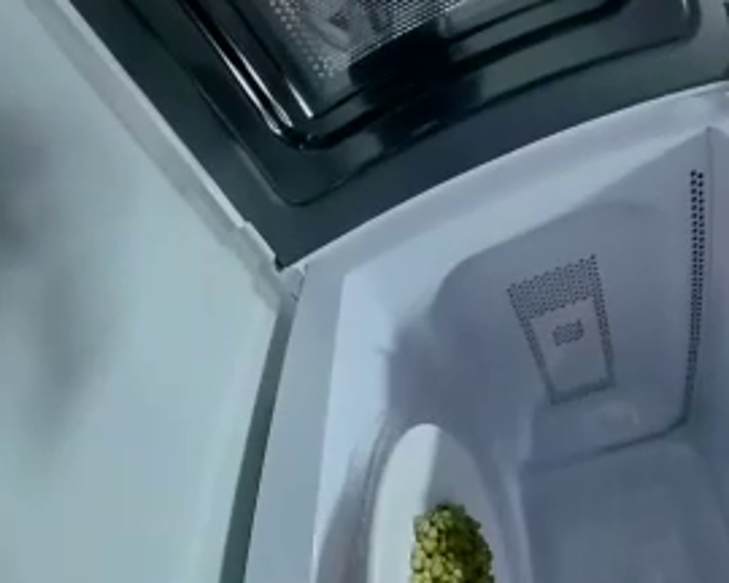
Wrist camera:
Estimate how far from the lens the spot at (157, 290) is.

16.7cm.

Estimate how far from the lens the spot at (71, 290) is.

13.2cm.

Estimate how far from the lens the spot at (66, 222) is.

14.1cm.

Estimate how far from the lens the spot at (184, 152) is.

19.7cm.

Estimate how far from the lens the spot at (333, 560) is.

10.7cm.

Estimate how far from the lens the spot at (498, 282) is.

22.3cm.

